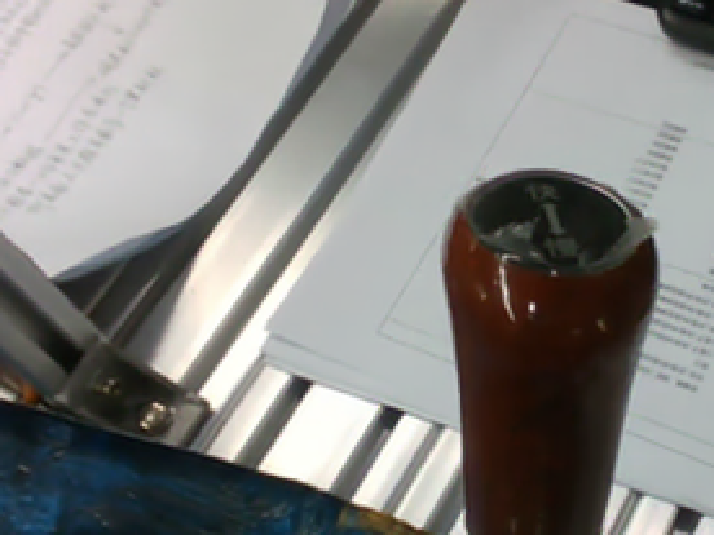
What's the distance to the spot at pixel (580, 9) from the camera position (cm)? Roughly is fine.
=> 53
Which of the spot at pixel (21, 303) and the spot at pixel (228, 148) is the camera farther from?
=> spot at pixel (228, 148)
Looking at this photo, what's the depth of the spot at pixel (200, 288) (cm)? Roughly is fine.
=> 50
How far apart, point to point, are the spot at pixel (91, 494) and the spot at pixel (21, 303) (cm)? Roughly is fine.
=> 8
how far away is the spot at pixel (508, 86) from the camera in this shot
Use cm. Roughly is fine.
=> 51
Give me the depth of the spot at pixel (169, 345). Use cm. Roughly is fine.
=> 48
